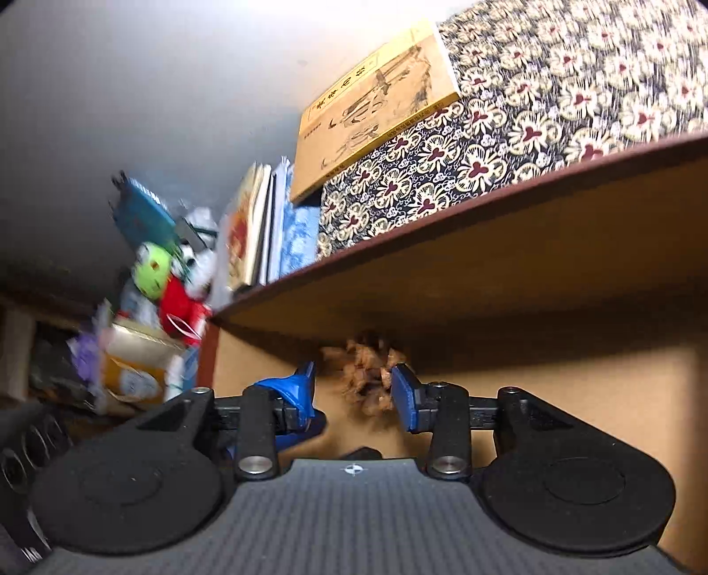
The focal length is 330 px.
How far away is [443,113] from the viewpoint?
10.16 inches

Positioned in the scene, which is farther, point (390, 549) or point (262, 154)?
point (262, 154)

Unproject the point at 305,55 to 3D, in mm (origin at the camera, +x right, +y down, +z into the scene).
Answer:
(-67, -320, 368)

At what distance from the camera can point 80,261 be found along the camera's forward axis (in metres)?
1.020

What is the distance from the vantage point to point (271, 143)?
0.528m

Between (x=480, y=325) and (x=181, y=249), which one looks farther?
(x=181, y=249)

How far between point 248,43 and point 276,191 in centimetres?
24.0

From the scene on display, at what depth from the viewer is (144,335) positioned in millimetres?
628

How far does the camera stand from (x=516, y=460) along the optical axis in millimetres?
53

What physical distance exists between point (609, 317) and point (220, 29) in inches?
20.17

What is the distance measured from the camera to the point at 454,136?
0.797ft

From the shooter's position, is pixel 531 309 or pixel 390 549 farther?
pixel 531 309

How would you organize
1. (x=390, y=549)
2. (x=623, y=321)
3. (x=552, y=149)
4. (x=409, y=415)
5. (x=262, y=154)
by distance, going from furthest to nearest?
(x=262, y=154)
(x=552, y=149)
(x=623, y=321)
(x=409, y=415)
(x=390, y=549)

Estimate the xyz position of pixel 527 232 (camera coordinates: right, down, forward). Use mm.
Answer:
(50, -16, 86)

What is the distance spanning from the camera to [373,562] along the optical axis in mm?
34

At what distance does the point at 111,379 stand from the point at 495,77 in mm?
863

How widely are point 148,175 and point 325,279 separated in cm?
68.0

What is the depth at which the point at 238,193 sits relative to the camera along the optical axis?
54.4 cm

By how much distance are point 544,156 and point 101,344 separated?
85.9 cm

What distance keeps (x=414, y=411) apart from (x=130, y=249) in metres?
1.113

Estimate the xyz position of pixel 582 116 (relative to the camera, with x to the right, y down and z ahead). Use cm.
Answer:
(15.2, -11.5, 15.8)

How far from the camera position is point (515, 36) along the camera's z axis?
0.212 metres

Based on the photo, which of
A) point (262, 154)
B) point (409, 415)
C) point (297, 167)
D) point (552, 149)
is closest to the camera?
point (409, 415)
